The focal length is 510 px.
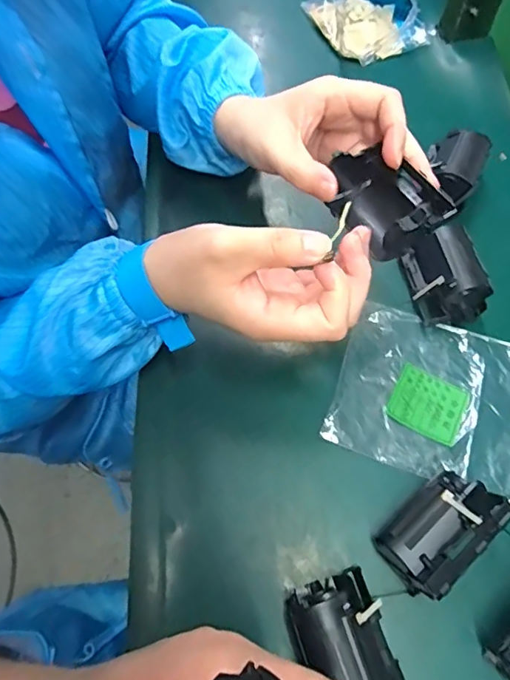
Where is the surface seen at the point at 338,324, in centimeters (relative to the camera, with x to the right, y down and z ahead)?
(4.5, -0.9, 27.1)

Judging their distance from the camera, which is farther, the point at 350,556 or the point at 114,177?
the point at 114,177

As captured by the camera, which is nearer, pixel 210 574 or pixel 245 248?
pixel 245 248

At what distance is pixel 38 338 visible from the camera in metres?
0.309

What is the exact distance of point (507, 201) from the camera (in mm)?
429

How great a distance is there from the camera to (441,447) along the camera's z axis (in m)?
0.350

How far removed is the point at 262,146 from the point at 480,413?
0.239 metres

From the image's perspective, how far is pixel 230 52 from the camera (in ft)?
1.226

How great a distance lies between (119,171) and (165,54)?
11.3 centimetres

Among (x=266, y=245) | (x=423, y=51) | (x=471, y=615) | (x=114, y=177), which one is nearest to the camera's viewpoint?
(x=266, y=245)

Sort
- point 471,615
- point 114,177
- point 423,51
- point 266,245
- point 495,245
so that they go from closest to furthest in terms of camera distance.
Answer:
point 266,245
point 471,615
point 495,245
point 114,177
point 423,51

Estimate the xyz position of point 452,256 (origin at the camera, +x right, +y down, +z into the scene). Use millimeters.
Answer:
(147, -62, 370)

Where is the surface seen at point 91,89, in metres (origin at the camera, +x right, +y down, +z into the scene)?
(-0.123, -0.189, 0.381)

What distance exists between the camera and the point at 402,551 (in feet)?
0.957

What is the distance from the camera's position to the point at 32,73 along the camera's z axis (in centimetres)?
32.9

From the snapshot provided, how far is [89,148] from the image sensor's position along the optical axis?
0.403 m

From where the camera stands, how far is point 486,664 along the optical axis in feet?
0.985

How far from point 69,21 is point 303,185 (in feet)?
0.671

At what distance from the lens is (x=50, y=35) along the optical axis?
0.341m

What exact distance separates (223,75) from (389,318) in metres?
0.221

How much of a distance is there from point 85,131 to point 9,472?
86.3cm

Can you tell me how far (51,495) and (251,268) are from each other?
3.051ft

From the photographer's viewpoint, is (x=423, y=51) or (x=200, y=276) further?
(x=423, y=51)
